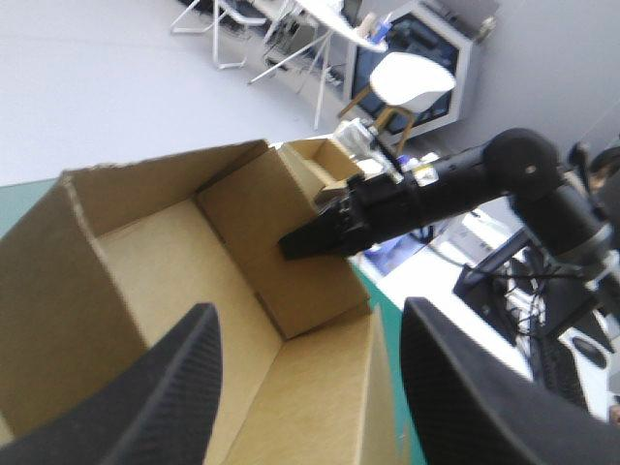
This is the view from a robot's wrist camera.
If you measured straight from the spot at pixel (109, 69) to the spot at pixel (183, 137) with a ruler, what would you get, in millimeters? 546
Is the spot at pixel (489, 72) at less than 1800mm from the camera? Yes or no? No
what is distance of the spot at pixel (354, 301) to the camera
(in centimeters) 52.1
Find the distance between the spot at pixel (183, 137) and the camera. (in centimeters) 242.2
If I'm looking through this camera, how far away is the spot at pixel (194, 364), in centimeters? 9.5
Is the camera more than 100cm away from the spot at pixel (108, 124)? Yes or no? Yes
